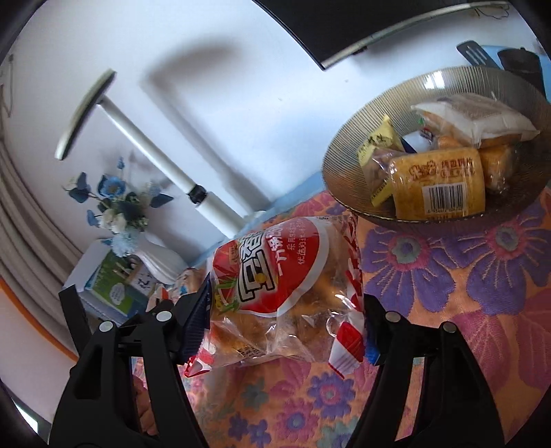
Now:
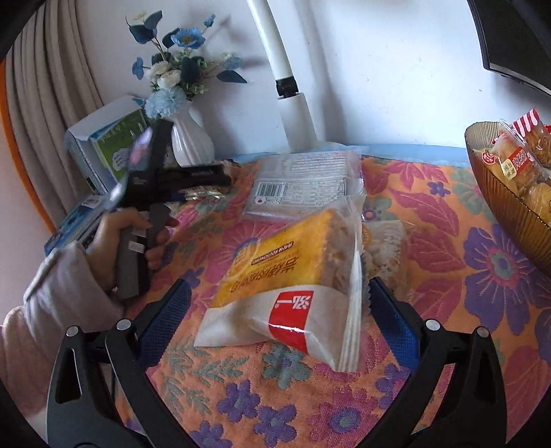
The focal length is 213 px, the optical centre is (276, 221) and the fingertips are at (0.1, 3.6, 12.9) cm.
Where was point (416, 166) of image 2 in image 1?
[315, 199]
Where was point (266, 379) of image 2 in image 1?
[247, 408]
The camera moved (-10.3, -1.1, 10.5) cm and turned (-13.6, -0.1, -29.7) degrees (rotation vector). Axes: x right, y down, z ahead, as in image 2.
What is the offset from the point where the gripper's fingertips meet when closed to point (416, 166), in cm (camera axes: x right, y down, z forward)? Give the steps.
Match in image 1: (315, 199)
Lens distortion: too large to triangulate
Depth ~ 23.1 cm
Right of the camera ~ 18.6 cm
Down from the camera ~ -7.3 cm
From the fingertips = (right, down, depth) - fingertips = (18.6, -7.3, 23.1) - (0.1, 3.6, 12.9) = (18.5, -10.9, 10.2) cm
Between the fingers? no
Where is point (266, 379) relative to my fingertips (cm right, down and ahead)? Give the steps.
Match in image 1: (247, 408)
Lens distortion: too large to triangulate
Depth ~ 11.0 cm
Right of the camera ~ -0.7 cm
Down from the camera ~ 10.3 cm
From the fingertips = (right, down, depth) - fingertips = (-0.7, 10.3, 11.0) - (0.1, 3.6, 12.9) = (-0.8, 6.7, -1.9) cm
Between the fingers? no
